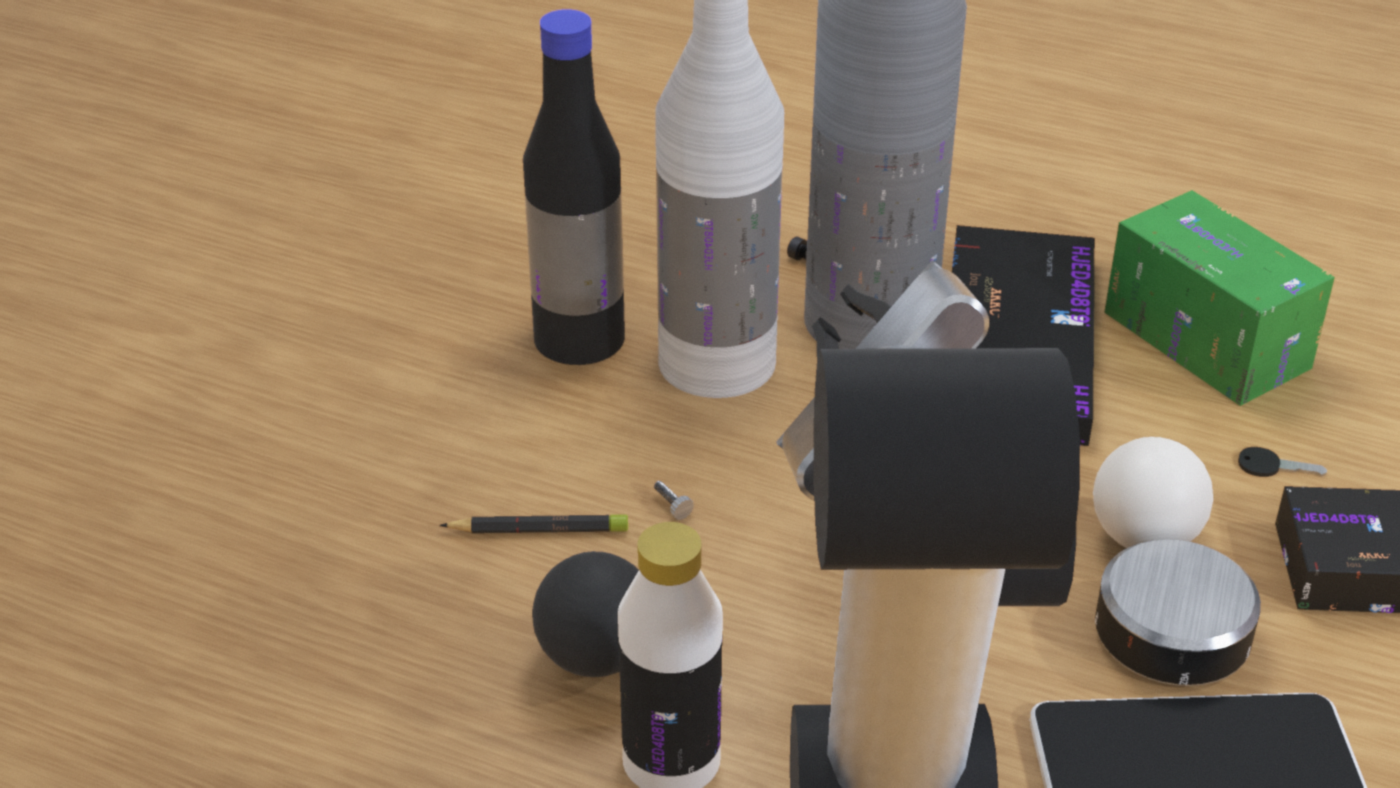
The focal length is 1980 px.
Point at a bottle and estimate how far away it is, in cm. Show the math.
Location: (670, 664)
Endpoints: (619, 654), (721, 654)
Size in the image = 721 - 619 = 102 px
Actual size ≈ 4.9 cm
Depth = focal length * actual size / size in the image = 1980 * 4.9 / 102 = 95.1 cm
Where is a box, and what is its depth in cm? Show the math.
Location: (1217, 296)
Endpoints: (1116, 237), (1314, 357)
Size in the image = sqrt((1314 - 1116)^2 + (357 - 237)^2) = 232 px
Actual size ≈ 14.6 cm
Depth = focal length * actual size / size in the image = 1980 * 14.6 / 232 = 124.6 cm
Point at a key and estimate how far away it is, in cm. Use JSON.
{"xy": [1272, 463], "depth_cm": 120.0}
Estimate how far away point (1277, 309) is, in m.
1.211
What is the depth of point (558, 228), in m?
1.214
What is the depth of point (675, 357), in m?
1.247
